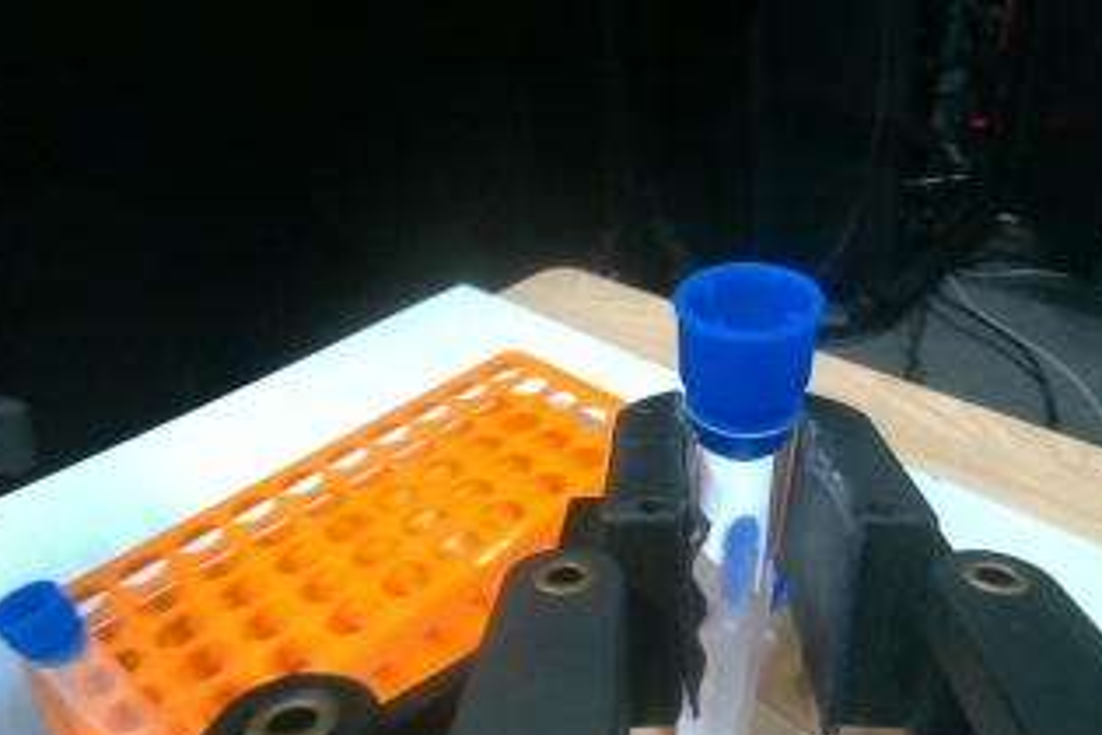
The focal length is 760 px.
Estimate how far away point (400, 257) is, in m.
1.324
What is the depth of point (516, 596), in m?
0.066
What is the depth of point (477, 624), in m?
0.297
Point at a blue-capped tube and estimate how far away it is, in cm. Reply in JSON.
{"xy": [750, 306], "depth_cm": 7.8}
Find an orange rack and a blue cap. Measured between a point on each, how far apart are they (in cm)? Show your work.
Orange rack: pixel (330, 575), depth ≈ 29.0 cm
Blue cap: pixel (36, 621), depth ≈ 18.9 cm
Difference across the image ≈ 3.2 cm
Depth difference = 29.0 − 18.9 = 10.1 cm
Distance = √(difference across the image² + depth difference²) = √(3.2² + 10.1²) = 10.6 cm
